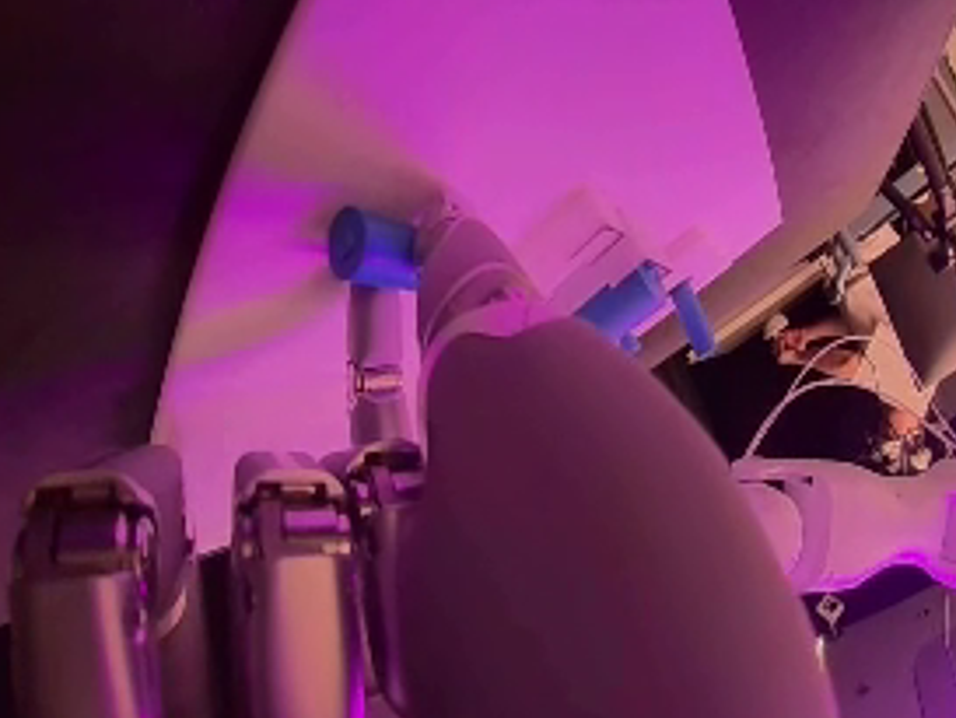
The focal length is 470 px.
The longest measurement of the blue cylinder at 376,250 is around 2.0 centimeters.
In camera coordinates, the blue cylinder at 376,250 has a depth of 10.5 centimeters.
